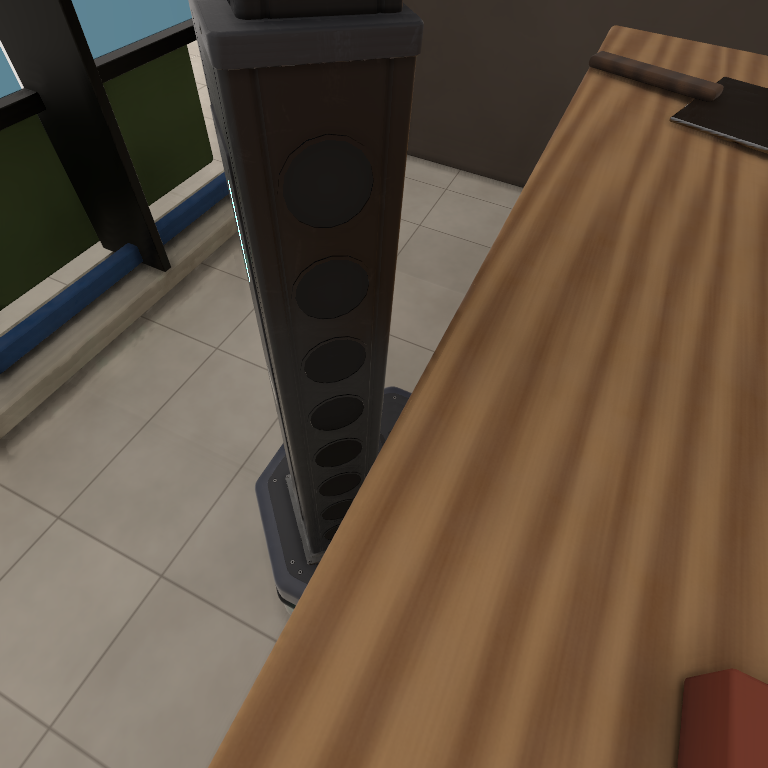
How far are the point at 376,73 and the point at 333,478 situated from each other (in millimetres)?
478

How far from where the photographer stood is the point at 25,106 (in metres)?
1.135

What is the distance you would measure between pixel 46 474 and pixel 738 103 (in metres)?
1.660

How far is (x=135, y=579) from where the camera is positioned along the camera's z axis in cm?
104.9

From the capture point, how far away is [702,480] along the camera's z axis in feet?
1.279

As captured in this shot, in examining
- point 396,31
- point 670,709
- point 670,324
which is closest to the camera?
point 396,31

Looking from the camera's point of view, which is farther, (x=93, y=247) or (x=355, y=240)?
(x=93, y=247)

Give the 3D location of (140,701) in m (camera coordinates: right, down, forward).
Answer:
(-0.468, 0.610, 0.917)

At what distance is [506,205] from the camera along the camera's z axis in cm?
202.6

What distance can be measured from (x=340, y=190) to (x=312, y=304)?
3.84 inches

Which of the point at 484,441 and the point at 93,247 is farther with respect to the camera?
the point at 93,247

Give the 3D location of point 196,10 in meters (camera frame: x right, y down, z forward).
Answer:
(-0.097, -0.194, 0.248)

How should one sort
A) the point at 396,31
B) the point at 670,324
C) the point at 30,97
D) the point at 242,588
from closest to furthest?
1. the point at 396,31
2. the point at 670,324
3. the point at 242,588
4. the point at 30,97

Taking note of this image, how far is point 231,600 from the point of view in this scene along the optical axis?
103.4 cm

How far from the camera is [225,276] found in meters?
1.661

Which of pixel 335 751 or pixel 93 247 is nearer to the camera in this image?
pixel 335 751

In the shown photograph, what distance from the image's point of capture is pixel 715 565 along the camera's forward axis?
0.348m

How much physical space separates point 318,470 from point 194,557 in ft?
2.163

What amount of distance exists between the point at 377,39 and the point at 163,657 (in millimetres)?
1113

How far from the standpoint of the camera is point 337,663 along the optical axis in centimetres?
29.7

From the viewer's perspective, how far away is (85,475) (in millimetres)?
1190

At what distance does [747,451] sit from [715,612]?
0.502 ft

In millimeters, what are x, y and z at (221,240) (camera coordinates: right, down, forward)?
(-567, -501, 1666)
